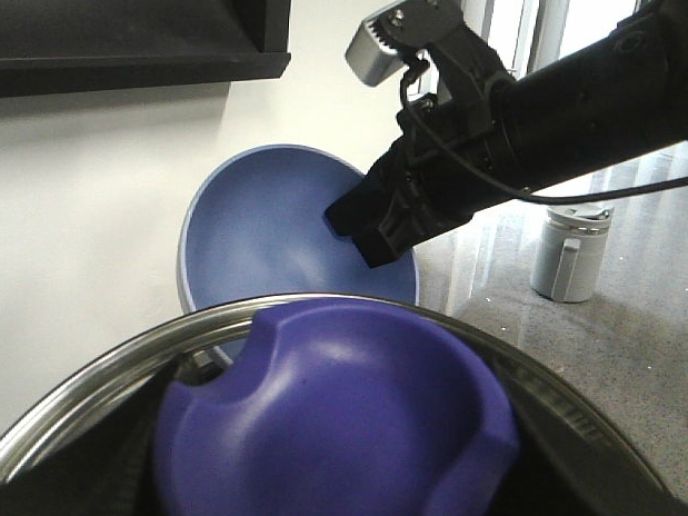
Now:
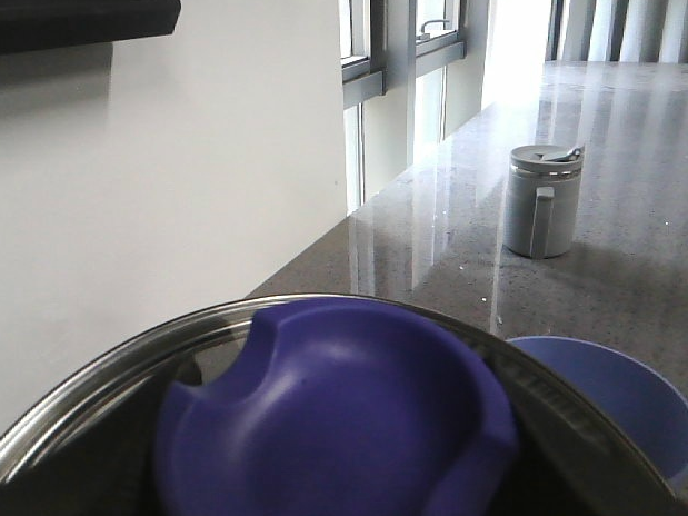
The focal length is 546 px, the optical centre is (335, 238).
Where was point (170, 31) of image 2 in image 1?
[278, 76]
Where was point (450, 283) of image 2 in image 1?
[476, 310]
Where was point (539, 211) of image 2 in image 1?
[564, 260]
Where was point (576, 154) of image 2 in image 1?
[605, 214]
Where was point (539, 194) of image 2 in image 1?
[566, 244]
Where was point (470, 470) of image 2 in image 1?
on the gripper
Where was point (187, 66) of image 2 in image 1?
[283, 100]
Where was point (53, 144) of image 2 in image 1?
[180, 149]
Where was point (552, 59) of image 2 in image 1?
hidden
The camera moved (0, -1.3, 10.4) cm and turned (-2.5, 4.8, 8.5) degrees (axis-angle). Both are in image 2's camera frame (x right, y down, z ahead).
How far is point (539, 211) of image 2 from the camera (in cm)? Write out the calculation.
Same point in image 1: (564, 260)
Lens distortion: small
Corrected for the turn = (564, 260) rotated by (2.5, -4.8, -8.5) degrees = (511, 206)
Parallax in x = 511 - 539 = -28 px
Pixels from centre = 511 - 335 = 176 px
Depth = (focal length * move right - pixels from centre * move ahead) / parallax = (546 * 0 - 176 * 10.4) / (-28) = (0 - 1830.4) / (-28) = -1830.4 / (-28) = 65.4 cm
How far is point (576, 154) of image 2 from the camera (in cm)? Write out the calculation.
Same point in image 1: (605, 214)
Lens distortion: small
Corrected for the turn = (605, 214) rotated by (2.5, -4.8, -8.5) degrees = (543, 156)
Parallax in x = 543 - 576 = -33 px
Pixels from centre = 543 - 335 = 208 px
Depth = (focal length * move right - pixels from centre * move ahead) / parallax = (546 * 0 - 208 * 10.4) / (-33) = (0 - 2163.2) / (-33) = -2163.2 / (-33) = 65.6 cm
